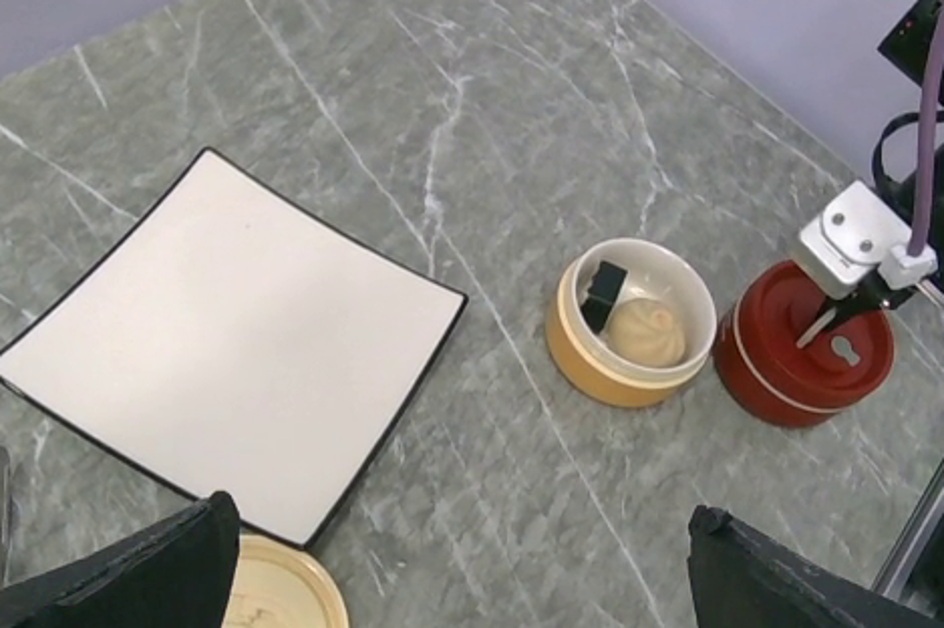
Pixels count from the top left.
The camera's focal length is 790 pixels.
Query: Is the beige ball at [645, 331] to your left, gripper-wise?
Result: No.
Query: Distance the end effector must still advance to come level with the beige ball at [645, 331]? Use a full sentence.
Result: Measured along the approach axis, the fingertips are short of the beige ball at [645, 331] by 0.321 metres.
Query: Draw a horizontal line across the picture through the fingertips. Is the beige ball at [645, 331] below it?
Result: No.
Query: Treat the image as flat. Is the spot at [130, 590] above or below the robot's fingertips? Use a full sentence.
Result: In the image, the spot at [130, 590] is below the robot's fingertips.
